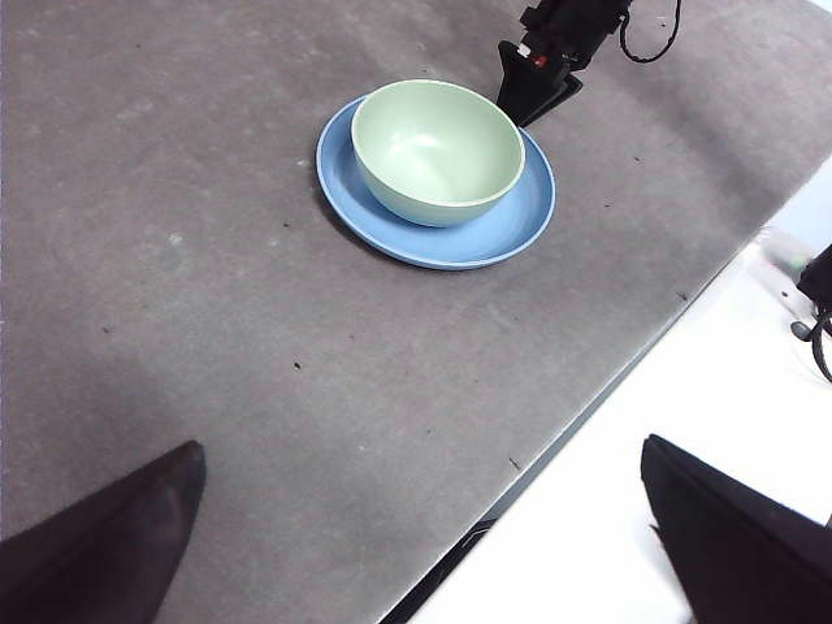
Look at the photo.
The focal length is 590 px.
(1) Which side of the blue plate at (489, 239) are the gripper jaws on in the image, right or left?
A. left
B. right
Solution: A
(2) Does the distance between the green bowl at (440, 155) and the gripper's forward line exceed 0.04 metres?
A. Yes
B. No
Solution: B
